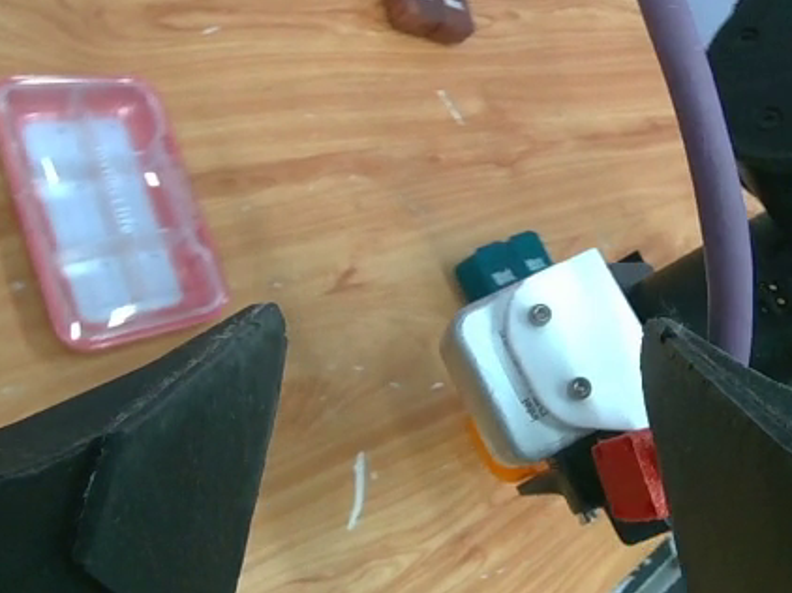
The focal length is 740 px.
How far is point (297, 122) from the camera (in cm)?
39.0
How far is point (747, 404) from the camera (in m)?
0.096
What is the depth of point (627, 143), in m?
0.588
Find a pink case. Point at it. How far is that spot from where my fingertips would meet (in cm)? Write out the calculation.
Where the fingertips would meet: at (454, 331), depth ~ 14.9 cm
Pink case: at (115, 231), depth ~ 29.7 cm
Forward = object depth - fingertip depth = 29.7 - 14.9 = 14.8 cm
Right of the fingertips ~ -13.9 cm
Down from the fingertips ~ -2.2 cm
Total distance = sqrt(forward**2 + right**2 + down**2) = sqrt(14.8**2 + (-13.9)**2 + (-2.2)**2) = 20.4 cm
